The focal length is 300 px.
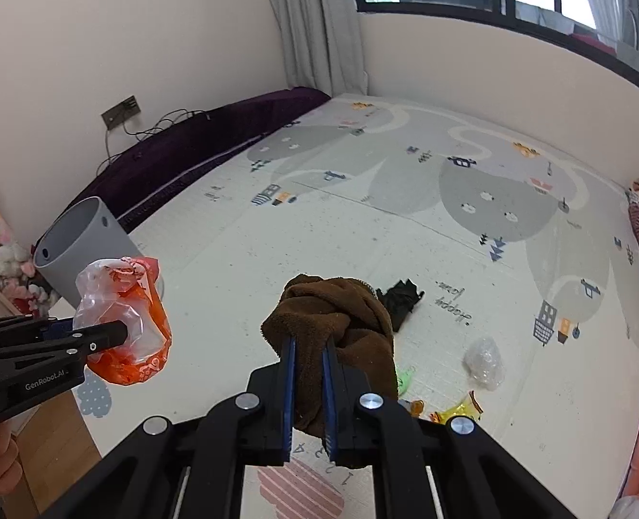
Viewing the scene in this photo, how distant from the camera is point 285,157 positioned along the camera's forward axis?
3.368ft

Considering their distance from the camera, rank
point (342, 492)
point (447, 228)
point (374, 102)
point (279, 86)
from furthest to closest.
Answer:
point (279, 86)
point (374, 102)
point (447, 228)
point (342, 492)

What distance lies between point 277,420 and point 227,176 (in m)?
1.040

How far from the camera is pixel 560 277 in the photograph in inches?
20.96

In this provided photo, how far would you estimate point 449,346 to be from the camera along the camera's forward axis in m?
0.493

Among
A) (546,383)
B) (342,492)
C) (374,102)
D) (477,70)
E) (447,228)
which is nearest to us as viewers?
(342,492)

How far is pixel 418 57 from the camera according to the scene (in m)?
1.116

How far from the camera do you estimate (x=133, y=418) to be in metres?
0.459

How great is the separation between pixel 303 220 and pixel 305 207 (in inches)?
2.05

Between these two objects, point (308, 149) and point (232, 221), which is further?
point (308, 149)

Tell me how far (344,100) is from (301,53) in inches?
14.19

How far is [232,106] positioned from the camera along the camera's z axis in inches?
44.93

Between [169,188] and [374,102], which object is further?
[374,102]

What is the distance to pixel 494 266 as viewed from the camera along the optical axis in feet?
1.909

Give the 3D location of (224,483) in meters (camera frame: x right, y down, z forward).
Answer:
(-0.019, 0.046, 0.046)

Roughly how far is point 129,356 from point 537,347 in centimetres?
63.8

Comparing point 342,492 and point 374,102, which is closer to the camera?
point 342,492

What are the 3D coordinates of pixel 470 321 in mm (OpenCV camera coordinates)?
(296, 119, 516)

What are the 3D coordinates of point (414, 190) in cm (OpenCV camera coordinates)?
(26.7, -19.5, 79.0)

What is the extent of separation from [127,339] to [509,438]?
557 mm

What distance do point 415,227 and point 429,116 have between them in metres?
0.762

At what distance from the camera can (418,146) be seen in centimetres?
96.0

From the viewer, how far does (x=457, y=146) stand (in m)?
0.949
